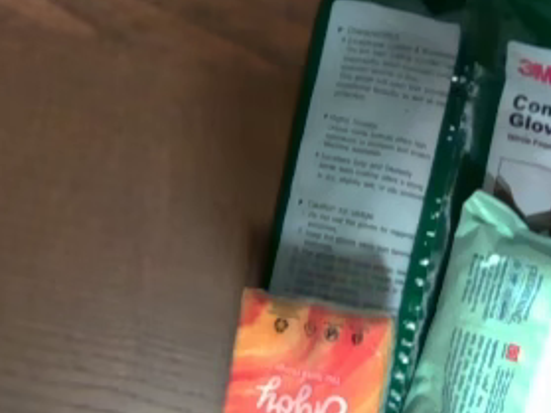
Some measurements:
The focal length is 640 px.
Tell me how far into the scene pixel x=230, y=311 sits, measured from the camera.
Pixel x=230, y=311 sits about 24.7 cm away.

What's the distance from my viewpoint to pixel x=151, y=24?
It's roughly 25.7 cm from the lens.

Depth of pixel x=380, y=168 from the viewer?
It's roughly 23.9 cm from the lens.

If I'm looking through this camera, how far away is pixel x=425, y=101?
Roughly 24.2 cm.

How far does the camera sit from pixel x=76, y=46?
Maybe 25.6 cm.

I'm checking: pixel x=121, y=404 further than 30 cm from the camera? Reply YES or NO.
NO

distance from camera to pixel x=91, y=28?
25.7 cm.

